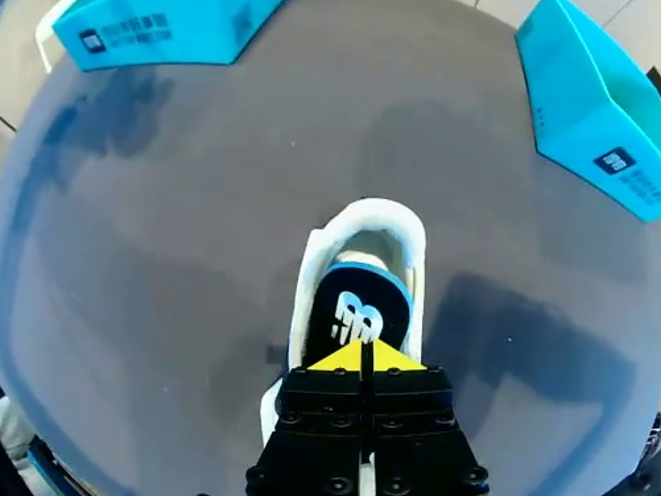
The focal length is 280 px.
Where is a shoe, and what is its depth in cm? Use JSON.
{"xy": [363, 267], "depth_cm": 13.4}
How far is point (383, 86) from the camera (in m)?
0.29
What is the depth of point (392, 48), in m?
0.30
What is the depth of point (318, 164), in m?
0.25
